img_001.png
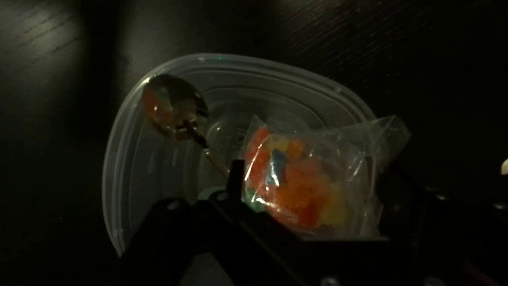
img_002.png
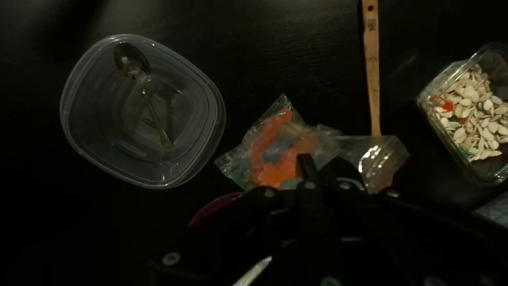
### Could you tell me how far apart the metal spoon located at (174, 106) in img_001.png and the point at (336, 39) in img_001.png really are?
16 centimeters

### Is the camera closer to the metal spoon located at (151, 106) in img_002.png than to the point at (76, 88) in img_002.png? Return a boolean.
false

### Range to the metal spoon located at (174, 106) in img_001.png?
16 centimeters

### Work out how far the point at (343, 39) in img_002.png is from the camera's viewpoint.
42 centimeters

